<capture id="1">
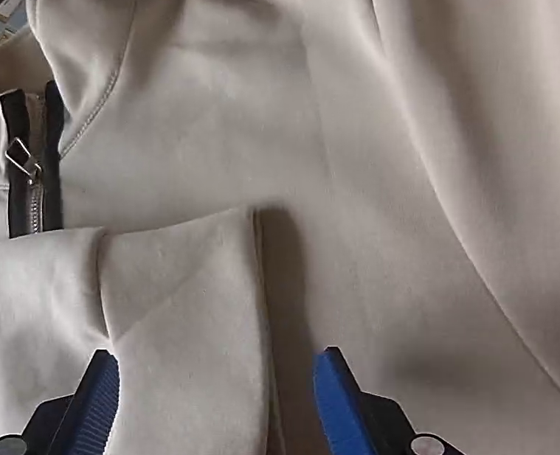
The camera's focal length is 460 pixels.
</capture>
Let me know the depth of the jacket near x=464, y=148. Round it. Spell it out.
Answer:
Twelve centimetres.
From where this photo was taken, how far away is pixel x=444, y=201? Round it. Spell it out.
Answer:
Twelve centimetres.
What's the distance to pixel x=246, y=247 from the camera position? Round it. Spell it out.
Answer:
Fifteen centimetres.
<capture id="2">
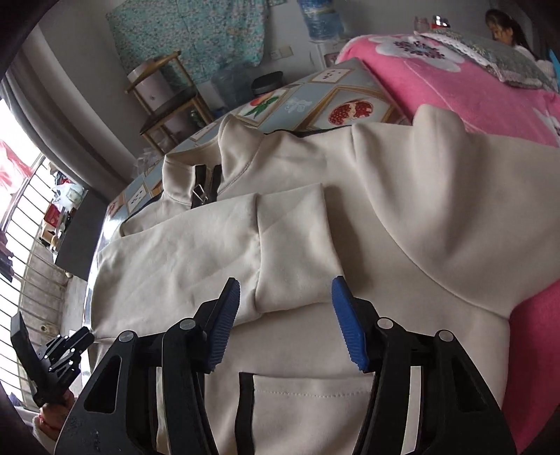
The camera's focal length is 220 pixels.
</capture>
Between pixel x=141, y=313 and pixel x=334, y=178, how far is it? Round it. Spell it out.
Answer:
Twenty-nine centimetres.
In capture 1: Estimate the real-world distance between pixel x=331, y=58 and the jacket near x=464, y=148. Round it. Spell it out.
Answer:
Six centimetres.
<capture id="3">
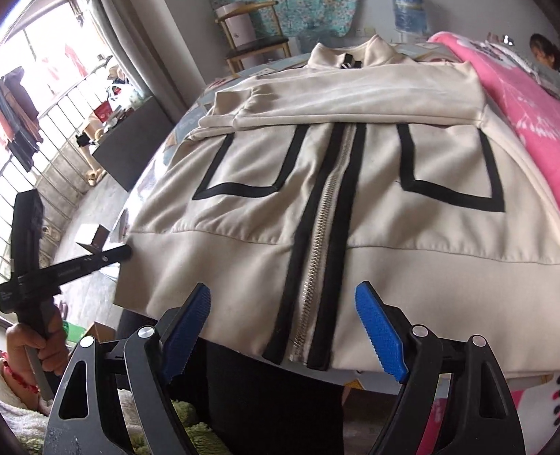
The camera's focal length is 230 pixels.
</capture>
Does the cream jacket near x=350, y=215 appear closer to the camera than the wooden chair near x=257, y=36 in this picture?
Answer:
Yes.
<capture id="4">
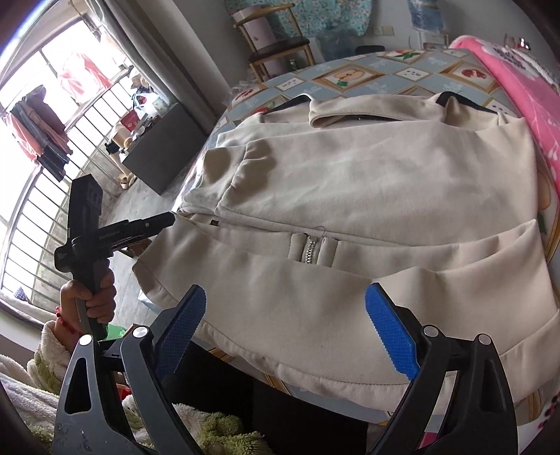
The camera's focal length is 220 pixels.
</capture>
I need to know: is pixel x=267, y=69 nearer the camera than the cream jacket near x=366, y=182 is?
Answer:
No.
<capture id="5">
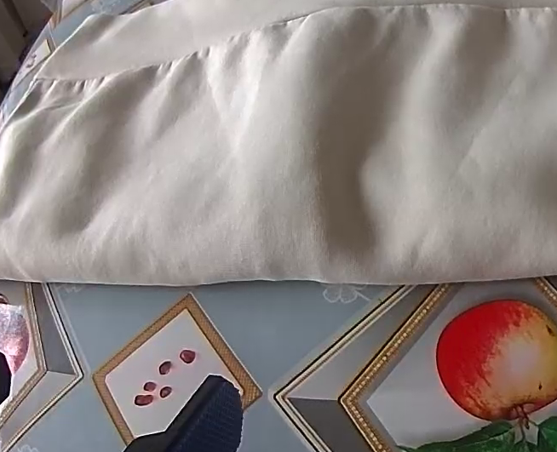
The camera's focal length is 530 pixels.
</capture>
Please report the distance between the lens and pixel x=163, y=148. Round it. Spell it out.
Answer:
Twenty-five centimetres.
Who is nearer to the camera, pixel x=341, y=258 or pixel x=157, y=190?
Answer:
Pixel x=341, y=258.
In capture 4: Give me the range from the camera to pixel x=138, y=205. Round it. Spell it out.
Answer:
One hundred thirty-two centimetres.
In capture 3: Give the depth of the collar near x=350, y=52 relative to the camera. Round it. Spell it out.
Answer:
Thirty-three centimetres.
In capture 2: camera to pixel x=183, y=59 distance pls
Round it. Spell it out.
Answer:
One hundred six centimetres.
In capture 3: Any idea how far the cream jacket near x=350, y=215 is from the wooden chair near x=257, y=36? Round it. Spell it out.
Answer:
One hundred ninety-one centimetres.
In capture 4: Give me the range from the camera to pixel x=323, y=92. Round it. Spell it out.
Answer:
Thirty-two centimetres.
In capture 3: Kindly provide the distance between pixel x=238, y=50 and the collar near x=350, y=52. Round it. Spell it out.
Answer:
One hundred fourteen centimetres.
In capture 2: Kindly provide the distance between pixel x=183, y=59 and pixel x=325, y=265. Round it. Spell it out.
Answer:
One hundred seventy-three centimetres.
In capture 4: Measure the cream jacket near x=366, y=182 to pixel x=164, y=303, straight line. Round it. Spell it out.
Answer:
Twenty-four centimetres.
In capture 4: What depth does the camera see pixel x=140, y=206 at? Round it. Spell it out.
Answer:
One hundred twenty-eight centimetres.
